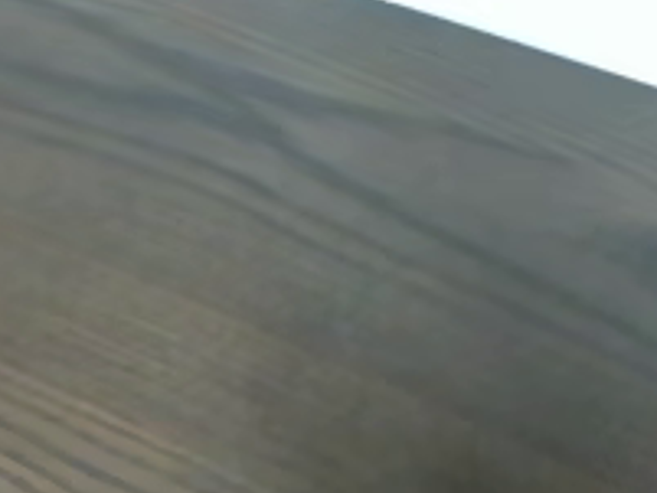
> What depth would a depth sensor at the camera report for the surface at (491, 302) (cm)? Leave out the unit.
46.3
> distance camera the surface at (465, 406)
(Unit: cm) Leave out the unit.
43.1
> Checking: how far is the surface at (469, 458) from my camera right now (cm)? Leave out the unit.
41.7
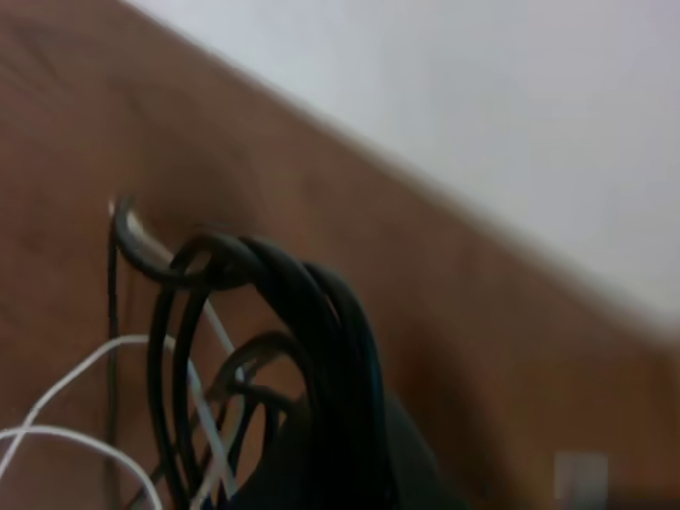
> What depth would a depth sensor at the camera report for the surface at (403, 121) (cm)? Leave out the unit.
55.2
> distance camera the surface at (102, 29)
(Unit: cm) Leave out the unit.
44.1
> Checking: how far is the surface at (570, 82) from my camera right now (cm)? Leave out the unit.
47.5
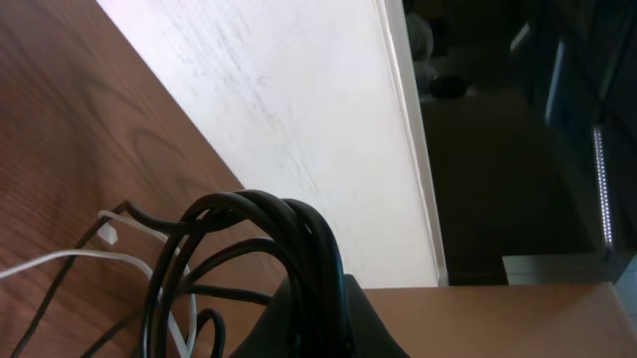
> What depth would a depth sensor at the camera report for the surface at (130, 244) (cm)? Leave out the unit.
43.1
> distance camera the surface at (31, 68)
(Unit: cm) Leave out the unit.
34.4
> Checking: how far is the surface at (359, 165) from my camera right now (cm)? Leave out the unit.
60.2
